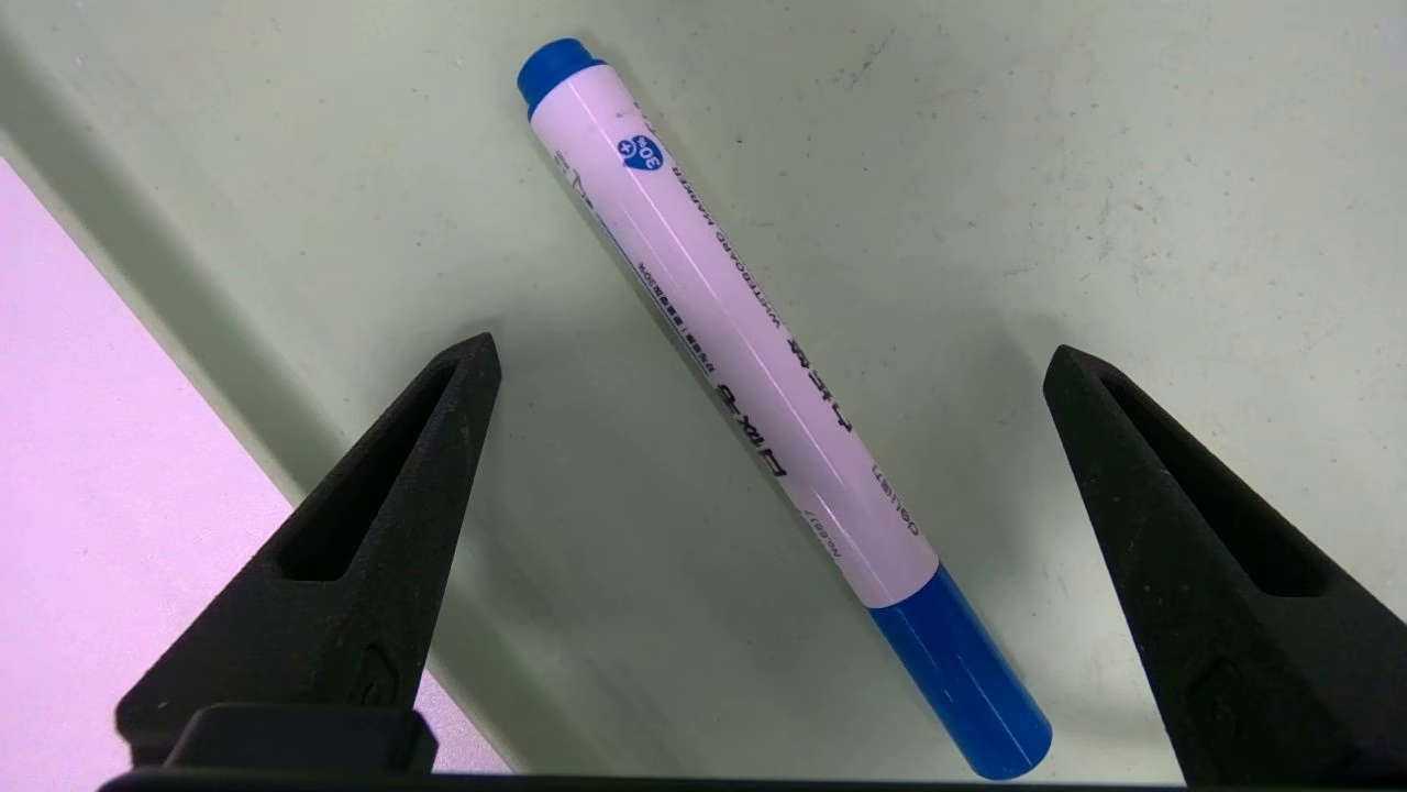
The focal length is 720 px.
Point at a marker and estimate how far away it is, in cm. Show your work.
Location: (726, 331)
Endpoints: (745, 436), (824, 383)
Span in the image = √((824 − 745)² + (436 − 383)²) = 95 px
True span ≈ 1.6 cm
Depth = focal length × true span / span in the image = 720 × 1.6 / 95 = 12.1 cm
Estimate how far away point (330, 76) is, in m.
0.122
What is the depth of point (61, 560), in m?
0.127
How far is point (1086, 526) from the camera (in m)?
0.136
